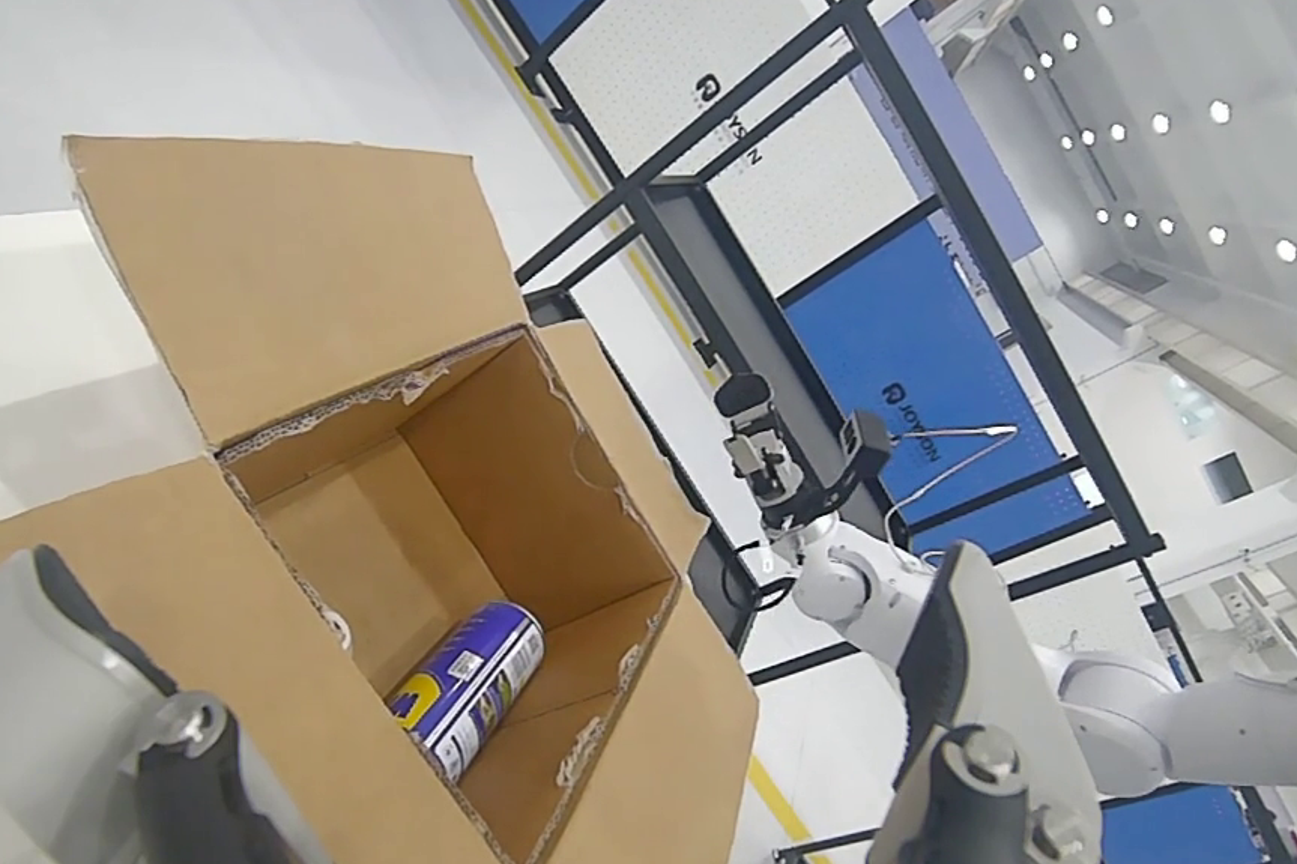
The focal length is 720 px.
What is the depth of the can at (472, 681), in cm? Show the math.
Real span ≈ 6.3 cm
Opposite edges: (437, 648), (506, 713)
Span in pixels = √((506 - 437)² + (713 - 648)²) = 95 px
Distance = focal length × real span / span in pixels = 720 × 6.3 / 95 = 47.7 cm
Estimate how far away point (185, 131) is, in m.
1.444
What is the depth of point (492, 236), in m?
0.507
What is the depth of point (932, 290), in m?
2.809
